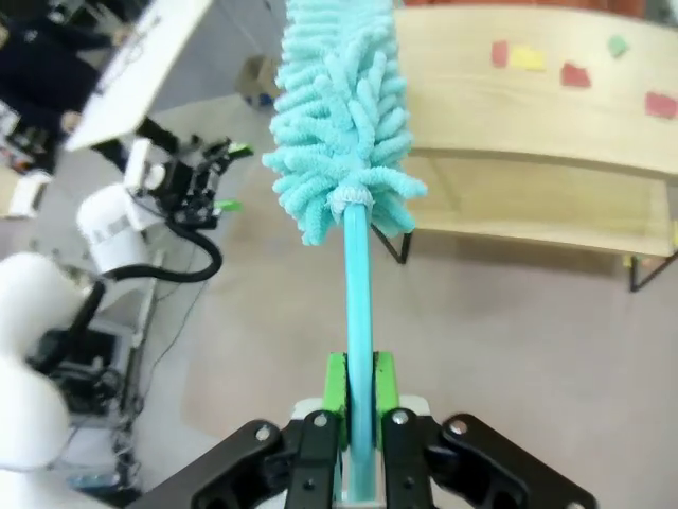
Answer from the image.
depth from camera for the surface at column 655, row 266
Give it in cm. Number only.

43.1

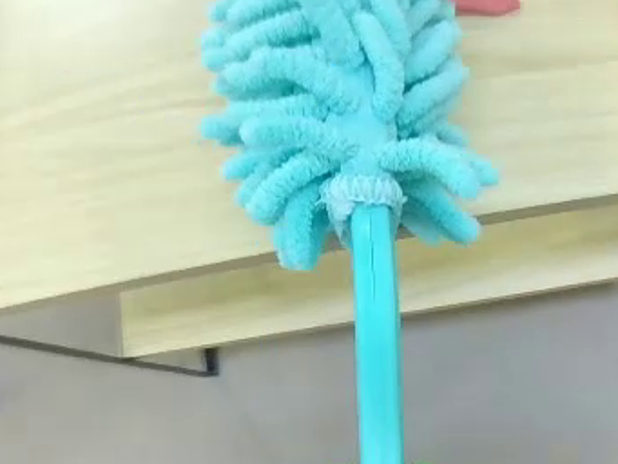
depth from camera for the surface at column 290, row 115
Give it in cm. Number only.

15.2

